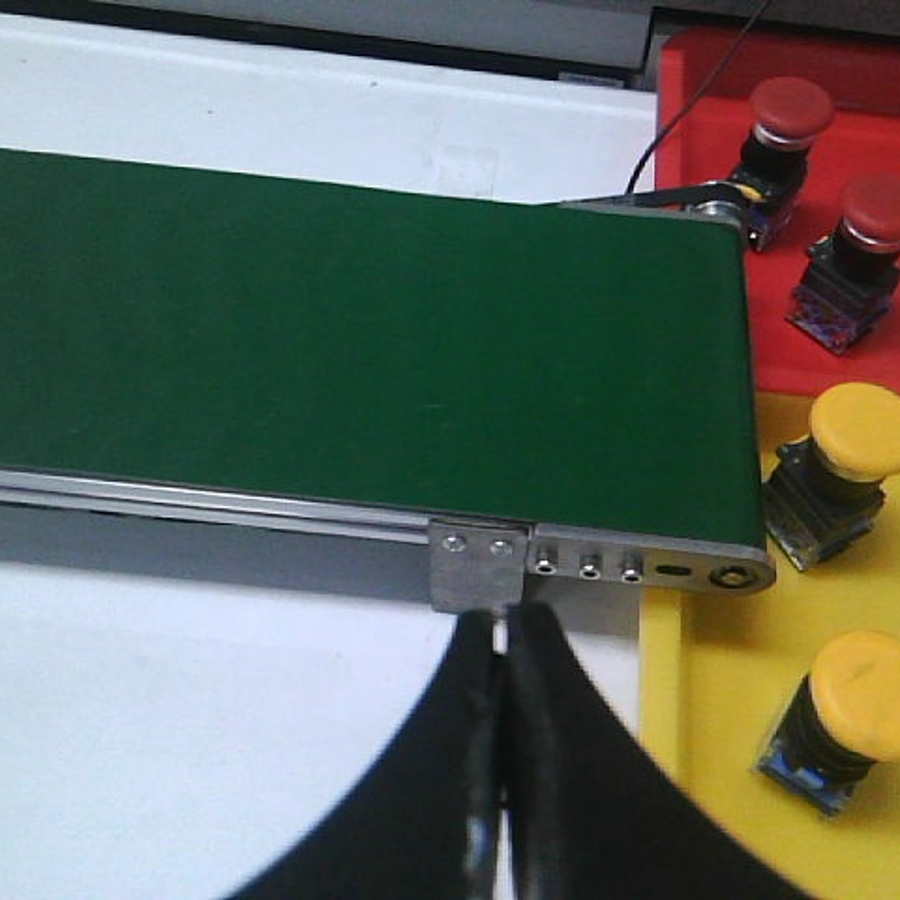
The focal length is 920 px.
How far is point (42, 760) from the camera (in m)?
0.317
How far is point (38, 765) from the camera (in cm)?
31.6
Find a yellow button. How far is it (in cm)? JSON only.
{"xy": [876, 692], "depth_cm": 26.5}
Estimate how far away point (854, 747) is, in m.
0.261
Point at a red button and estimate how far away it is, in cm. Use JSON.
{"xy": [794, 107], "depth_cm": 41.5}
